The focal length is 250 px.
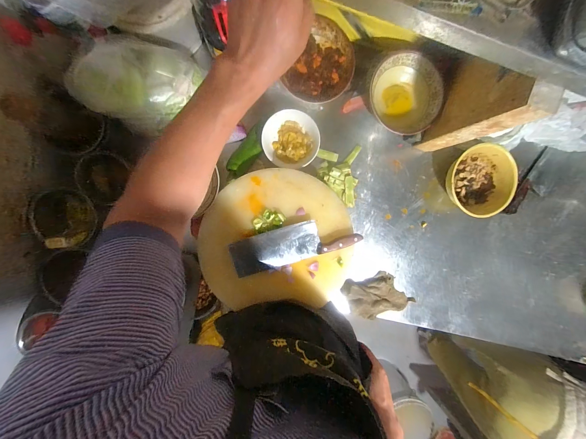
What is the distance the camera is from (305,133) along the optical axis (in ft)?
2.19

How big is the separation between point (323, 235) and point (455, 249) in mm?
471

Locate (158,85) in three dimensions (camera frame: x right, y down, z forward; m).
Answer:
(-0.262, -0.261, 0.486)

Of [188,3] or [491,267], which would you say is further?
[491,267]

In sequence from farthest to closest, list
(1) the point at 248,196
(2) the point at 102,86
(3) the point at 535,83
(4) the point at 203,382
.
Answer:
(1) the point at 248,196 → (2) the point at 102,86 → (3) the point at 535,83 → (4) the point at 203,382

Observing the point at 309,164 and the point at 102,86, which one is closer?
the point at 102,86

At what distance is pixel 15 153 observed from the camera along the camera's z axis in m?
0.50

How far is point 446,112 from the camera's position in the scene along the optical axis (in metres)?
0.60

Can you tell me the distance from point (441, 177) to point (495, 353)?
0.76 metres

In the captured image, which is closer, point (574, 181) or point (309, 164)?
point (309, 164)

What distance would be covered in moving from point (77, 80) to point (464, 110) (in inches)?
29.58

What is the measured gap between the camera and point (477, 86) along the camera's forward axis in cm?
51.9

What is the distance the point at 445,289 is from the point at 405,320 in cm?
16.5

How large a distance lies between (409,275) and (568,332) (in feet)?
1.92

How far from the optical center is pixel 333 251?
2.169 ft

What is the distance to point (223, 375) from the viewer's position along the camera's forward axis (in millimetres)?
258

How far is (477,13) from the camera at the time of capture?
1.050 ft

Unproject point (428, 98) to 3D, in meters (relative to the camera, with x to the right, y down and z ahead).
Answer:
(0.350, -0.314, 0.645)

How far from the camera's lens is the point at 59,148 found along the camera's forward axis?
578mm

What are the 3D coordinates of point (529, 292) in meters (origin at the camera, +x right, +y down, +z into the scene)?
(0.790, 0.245, 0.831)

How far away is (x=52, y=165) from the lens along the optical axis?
1.882ft

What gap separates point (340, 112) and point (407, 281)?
0.55 m

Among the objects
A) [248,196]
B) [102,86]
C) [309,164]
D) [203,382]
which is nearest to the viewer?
[203,382]
